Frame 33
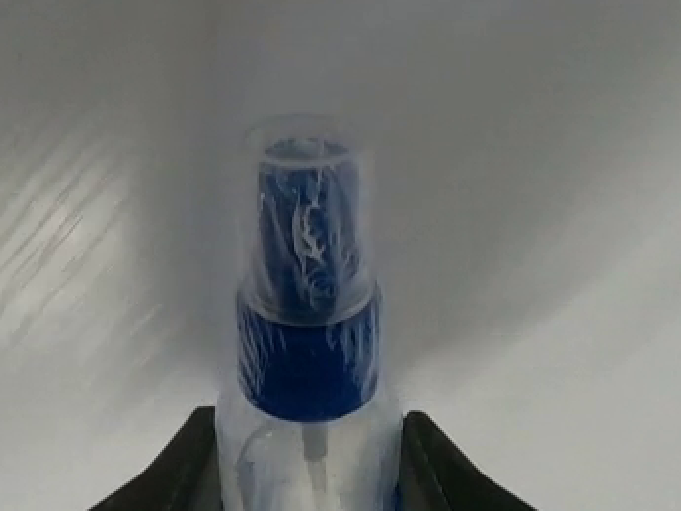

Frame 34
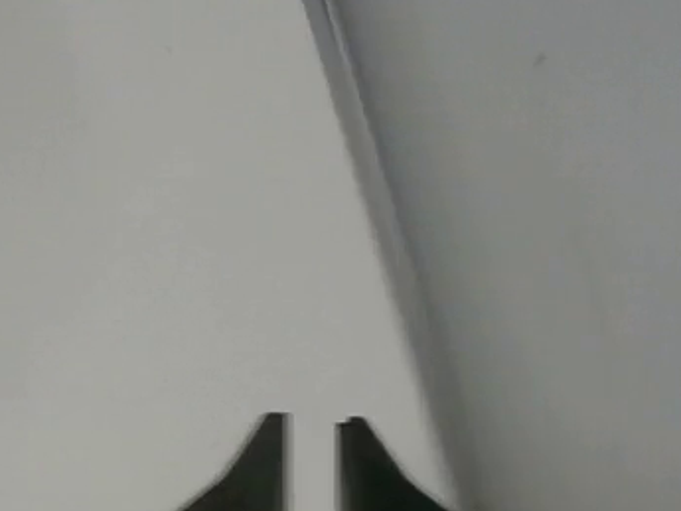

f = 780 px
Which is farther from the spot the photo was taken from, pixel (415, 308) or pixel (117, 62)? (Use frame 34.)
pixel (415, 308)
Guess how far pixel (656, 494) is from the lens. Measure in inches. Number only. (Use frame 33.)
7.5
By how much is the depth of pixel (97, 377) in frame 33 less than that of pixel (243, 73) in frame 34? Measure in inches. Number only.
15.2
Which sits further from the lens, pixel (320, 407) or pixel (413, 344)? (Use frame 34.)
pixel (413, 344)
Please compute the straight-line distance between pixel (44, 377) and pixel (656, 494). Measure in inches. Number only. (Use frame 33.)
5.8
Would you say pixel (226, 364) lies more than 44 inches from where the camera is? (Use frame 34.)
No
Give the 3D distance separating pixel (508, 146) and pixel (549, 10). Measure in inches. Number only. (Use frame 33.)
0.9
